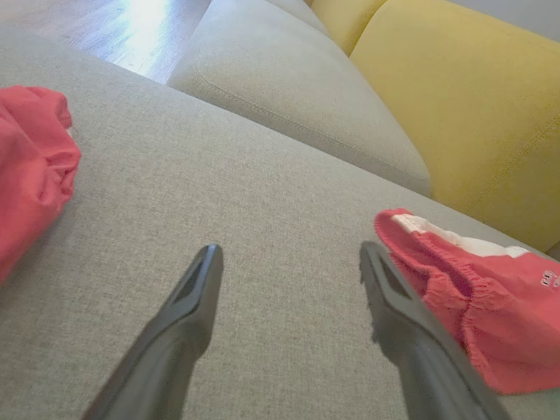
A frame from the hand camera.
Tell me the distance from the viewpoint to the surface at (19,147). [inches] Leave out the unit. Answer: 5.9
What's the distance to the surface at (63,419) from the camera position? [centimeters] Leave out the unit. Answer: 13.1
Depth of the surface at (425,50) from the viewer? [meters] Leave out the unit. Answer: 1.030
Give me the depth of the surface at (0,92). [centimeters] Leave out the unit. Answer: 19.4
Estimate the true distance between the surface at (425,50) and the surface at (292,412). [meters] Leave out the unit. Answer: 1.118
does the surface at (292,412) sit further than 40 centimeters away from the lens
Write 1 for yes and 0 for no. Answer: 0
